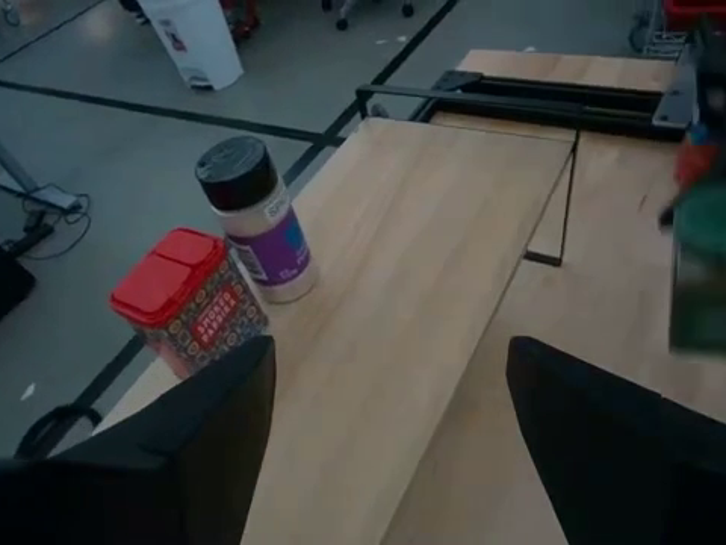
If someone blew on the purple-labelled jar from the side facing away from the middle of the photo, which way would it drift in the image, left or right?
right
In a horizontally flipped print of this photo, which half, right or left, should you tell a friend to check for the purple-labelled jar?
right
